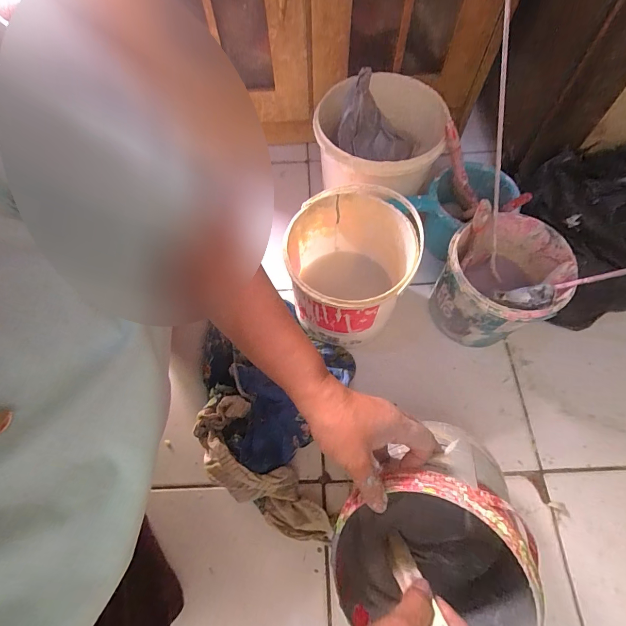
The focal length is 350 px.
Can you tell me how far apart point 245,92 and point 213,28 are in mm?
106

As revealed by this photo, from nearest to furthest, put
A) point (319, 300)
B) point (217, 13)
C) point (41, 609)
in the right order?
1. point (41, 609)
2. point (319, 300)
3. point (217, 13)

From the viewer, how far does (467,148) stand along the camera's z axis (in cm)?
78.3

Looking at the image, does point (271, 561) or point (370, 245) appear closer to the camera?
point (271, 561)

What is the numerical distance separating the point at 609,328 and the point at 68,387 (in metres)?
0.73

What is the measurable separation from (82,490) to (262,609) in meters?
0.38

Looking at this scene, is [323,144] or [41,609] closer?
[41,609]

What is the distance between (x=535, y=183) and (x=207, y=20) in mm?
549

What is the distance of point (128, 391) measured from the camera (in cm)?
23.2

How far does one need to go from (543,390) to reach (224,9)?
77.4 cm

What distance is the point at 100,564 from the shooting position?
0.21 metres

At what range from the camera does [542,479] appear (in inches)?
19.93

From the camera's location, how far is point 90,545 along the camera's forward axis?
0.679 ft

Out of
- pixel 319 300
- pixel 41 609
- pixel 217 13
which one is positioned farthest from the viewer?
pixel 217 13

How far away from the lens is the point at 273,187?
74.5 centimetres

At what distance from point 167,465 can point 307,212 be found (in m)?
0.43

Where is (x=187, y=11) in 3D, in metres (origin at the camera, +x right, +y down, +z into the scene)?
(-0.182, -0.440, 0.516)

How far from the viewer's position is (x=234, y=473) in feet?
1.49

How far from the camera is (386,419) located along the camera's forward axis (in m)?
0.30

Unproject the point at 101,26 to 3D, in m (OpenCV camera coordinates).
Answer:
(-0.302, -0.408, 0.504)

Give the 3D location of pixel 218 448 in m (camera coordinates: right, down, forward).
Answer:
(-0.125, 0.181, 0.471)

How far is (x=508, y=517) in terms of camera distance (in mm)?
292
